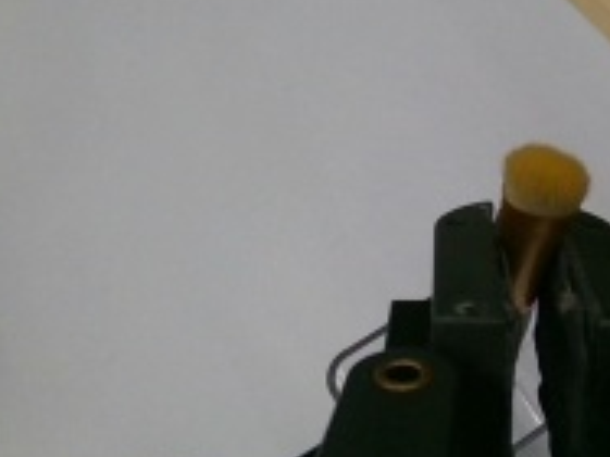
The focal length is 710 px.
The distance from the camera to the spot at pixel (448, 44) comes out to 13.7 inches.
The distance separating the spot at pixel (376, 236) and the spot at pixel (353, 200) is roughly 0.8 inches.
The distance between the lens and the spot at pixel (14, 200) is 14.1 inches.
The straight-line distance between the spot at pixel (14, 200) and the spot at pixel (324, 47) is 6.4 inches.
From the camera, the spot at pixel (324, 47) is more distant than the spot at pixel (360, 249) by 2.2 inches.
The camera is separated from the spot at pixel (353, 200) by 12.5 inches.
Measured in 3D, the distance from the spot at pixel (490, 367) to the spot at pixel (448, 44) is 11.7 inches.
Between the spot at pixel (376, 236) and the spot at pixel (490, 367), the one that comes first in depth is the spot at pixel (490, 367).
